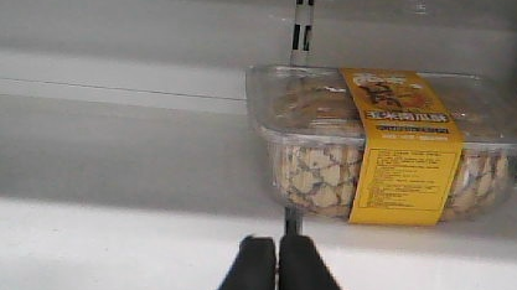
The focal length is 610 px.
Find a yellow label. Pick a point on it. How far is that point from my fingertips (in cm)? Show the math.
Where the fingertips would meet: at (274, 279), depth ~ 12.0 cm
Yellow label: at (413, 135), depth ~ 43.8 cm
Ahead = object depth - fingertip depth = 43.8 - 12.0 = 31.8 cm
Right of the fingertips ~ 10.0 cm
Down from the fingertips ~ -2.4 cm
Distance = sqrt(ahead**2 + right**2 + down**2) = sqrt(31.8**2 + 10.0**2 + (-2.4)**2) = 33.4 cm
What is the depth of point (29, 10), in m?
0.64
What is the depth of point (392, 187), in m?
0.46
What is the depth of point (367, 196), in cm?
46.2
